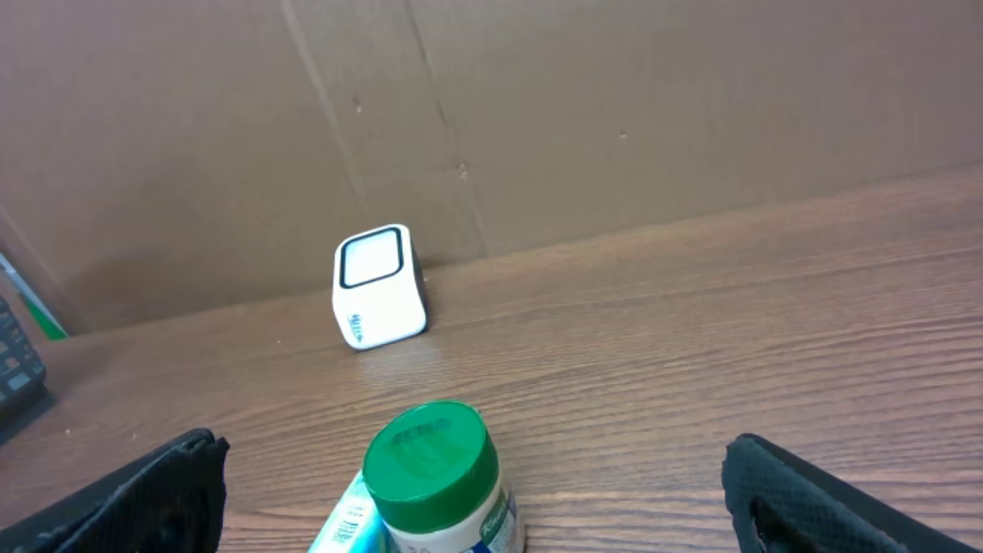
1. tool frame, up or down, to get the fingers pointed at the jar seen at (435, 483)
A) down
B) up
A
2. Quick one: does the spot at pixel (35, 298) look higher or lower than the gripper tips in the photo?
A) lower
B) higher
B
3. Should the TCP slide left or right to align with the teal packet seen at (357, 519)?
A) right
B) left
B
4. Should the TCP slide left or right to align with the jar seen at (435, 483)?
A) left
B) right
A
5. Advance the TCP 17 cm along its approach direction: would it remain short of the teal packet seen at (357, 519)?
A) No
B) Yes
A
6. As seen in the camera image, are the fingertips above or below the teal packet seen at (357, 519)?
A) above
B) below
A
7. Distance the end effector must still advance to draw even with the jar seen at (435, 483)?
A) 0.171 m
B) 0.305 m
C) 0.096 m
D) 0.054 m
C
